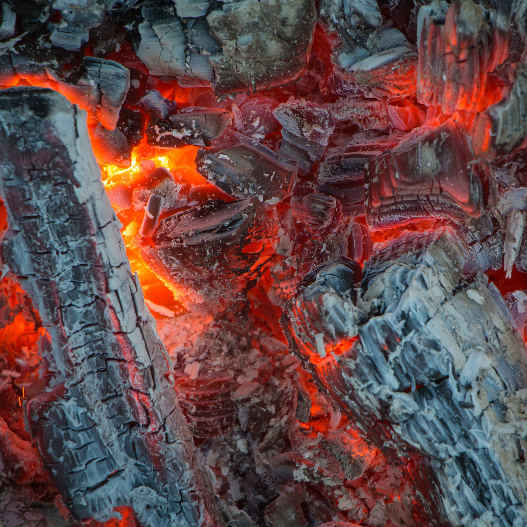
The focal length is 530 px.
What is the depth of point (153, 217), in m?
0.29
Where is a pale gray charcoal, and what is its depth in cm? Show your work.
Location: (247, 169)
Opposite edges: (197, 156), (294, 182)
Span in the image = √((294 − 197)² + (182 − 156)²) = 100 px
Physical span ≈ 5.4 cm
Distance = focal length × physical span / span in the image = 530 × 5.4 / 100 = 28.6 cm
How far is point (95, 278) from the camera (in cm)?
23.9
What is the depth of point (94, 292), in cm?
24.0
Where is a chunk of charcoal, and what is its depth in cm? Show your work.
Location: (209, 252)
Opposite edges: (162, 279), (266, 216)
Span in the image = √((266 − 162)² + (279 − 216)²) = 122 px
Physical span ≈ 6.4 cm
Distance = focal length × physical span / span in the image = 530 × 6.4 / 122 = 27.8 cm
